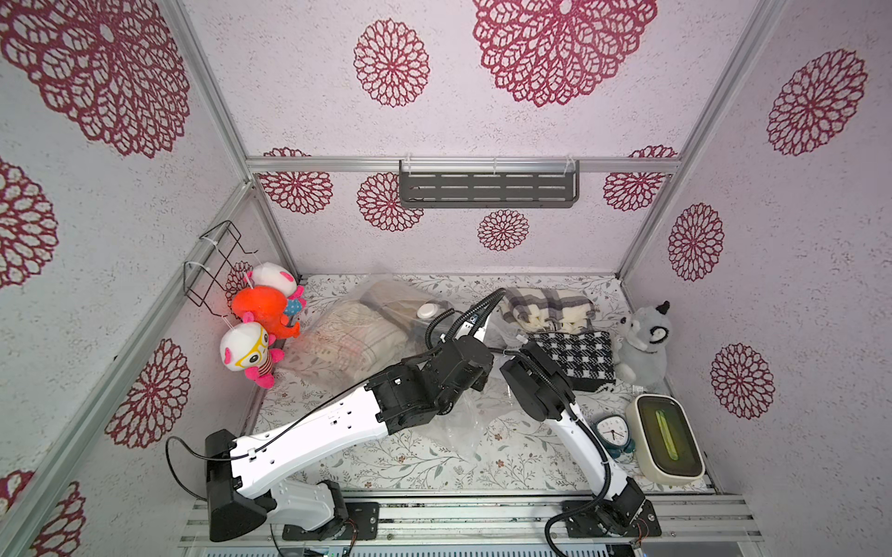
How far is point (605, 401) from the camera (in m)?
0.94
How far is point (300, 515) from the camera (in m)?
0.56
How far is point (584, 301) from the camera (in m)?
1.06
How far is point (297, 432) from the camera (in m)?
0.43
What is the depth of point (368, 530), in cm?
74.2
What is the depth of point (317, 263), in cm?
124.1
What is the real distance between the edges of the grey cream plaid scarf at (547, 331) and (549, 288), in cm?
15.2
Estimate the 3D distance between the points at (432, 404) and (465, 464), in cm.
43.4
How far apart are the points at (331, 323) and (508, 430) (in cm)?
57.5
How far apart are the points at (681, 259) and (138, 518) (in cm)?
139.5
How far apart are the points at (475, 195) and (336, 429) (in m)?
0.73
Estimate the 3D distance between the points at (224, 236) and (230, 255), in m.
0.04
